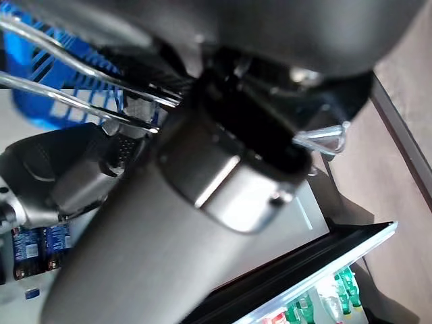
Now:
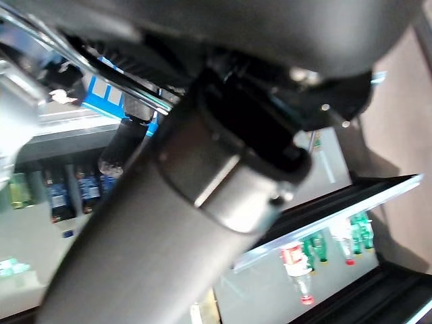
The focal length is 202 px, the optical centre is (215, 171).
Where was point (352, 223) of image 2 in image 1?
[336, 278]
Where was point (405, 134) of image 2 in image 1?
[373, 182]
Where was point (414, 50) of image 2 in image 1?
[371, 107]
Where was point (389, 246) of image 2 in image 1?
[377, 300]
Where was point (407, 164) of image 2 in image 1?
[380, 211]
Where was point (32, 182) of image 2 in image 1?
out of view
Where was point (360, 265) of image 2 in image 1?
out of view
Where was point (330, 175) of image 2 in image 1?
[307, 222]
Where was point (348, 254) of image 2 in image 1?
[337, 316]
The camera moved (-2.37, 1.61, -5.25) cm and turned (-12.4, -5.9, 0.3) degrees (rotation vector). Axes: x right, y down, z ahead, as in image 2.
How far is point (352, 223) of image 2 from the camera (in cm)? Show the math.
In image 1: (336, 278)
Lens distortion: small
Without the rotation = (336, 278) rotated by (12.4, 5.9, -0.3) degrees = (354, 231)
Parallax in y = 231 − 223 = 8 px, too small to triangulate
Estimated depth ≈ 77.7 cm
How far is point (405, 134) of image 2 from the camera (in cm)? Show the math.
In image 1: (373, 182)
Lens distortion: small
Without the rotation = (373, 182) rotated by (12.4, 5.9, -0.3) degrees = (412, 136)
Parallax in x = 412 − 405 = 7 px, too small to triangulate
Estimated depth ≈ 94.3 cm
